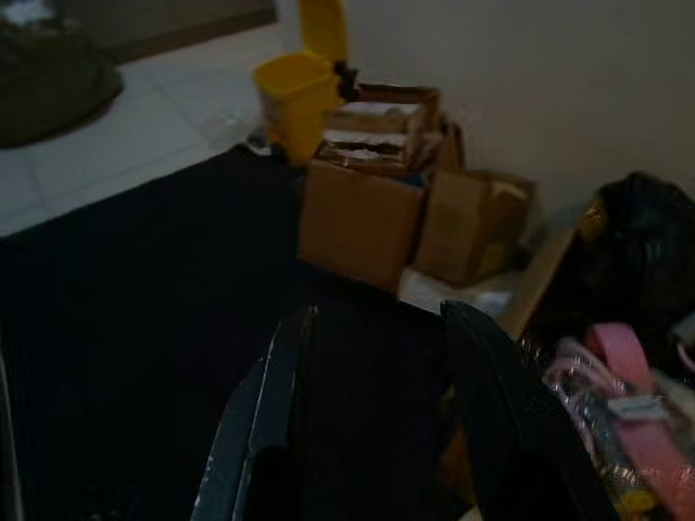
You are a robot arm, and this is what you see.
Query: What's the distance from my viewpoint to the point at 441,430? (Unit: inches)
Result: approx. 31.2 inches
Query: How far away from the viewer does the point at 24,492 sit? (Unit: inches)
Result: approx. 28.2 inches
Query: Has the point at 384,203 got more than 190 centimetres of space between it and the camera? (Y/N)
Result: N
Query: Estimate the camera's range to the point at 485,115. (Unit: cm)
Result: approx. 95.0 centimetres
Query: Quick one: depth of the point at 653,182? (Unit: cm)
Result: approx. 63.5 centimetres
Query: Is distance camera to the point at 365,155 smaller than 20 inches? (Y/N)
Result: N
